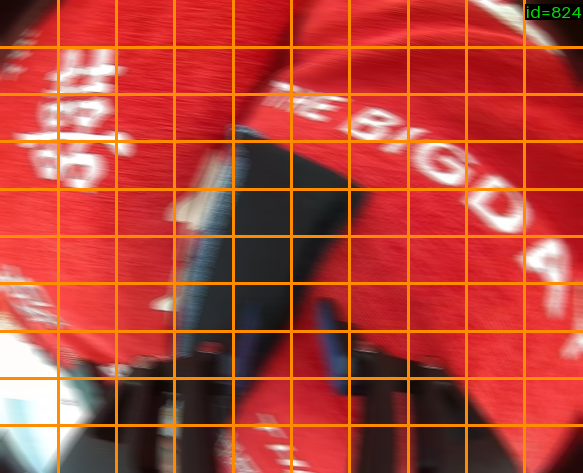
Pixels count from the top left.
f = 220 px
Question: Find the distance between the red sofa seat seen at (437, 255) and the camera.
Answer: 9.3 centimeters

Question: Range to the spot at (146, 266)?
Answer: 30.9 centimeters

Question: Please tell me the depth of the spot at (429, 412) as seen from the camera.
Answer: 4.6 centimeters

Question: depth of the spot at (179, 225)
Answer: 29.9 centimeters

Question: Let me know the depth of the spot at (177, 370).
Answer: 6.9 centimeters

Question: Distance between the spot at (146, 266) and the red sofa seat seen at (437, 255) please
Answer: 37.3 centimeters

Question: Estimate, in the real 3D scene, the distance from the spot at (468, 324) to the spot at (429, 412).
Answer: 5.0 centimeters

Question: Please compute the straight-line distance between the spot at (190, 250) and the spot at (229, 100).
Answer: 23.3 centimeters

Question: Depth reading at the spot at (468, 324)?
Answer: 7.4 centimeters

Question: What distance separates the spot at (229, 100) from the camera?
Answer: 21.2 centimeters

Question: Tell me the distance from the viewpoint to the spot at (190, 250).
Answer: 33.7 centimeters

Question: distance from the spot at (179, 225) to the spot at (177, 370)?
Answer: 26.9 centimeters

